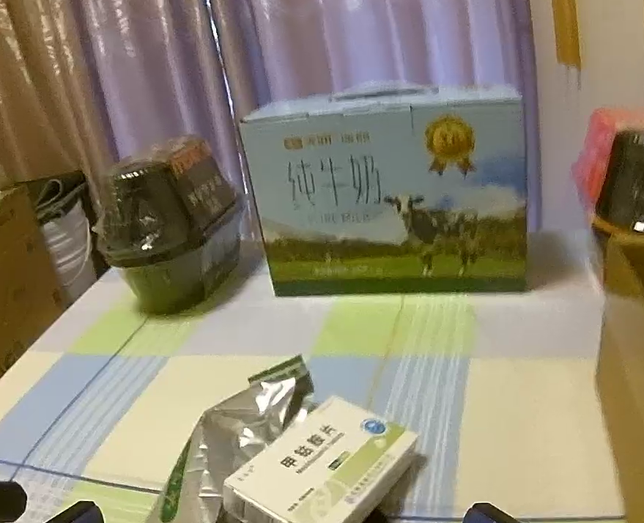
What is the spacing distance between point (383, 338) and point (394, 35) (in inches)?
43.15

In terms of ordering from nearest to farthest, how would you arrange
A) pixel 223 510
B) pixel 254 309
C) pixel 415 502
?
1. pixel 223 510
2. pixel 415 502
3. pixel 254 309

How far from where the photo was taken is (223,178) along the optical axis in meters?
0.668

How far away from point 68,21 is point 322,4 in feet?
2.493

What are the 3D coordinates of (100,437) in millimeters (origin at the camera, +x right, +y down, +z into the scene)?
(-196, 150, 436)

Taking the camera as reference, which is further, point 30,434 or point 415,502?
point 30,434

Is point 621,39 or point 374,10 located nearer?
point 621,39

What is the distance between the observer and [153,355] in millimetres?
548

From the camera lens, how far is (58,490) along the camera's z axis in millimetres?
381

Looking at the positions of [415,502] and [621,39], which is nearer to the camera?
[415,502]

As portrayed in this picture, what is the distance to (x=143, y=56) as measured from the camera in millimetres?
1488

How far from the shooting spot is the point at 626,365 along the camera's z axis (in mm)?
316

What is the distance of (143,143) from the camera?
5.251 ft

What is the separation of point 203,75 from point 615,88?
1.092m

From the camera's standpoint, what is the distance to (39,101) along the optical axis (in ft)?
5.307

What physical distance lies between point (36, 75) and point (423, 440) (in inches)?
68.75

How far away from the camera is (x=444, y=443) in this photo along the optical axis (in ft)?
1.241

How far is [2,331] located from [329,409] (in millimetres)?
1102

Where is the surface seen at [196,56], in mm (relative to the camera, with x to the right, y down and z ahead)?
(-337, -595, 1457)

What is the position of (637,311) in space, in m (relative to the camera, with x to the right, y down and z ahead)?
(0.190, 0.021, 0.292)

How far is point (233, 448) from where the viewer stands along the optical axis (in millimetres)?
342

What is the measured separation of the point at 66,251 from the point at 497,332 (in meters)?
1.360

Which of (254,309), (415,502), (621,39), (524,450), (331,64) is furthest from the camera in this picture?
(331,64)
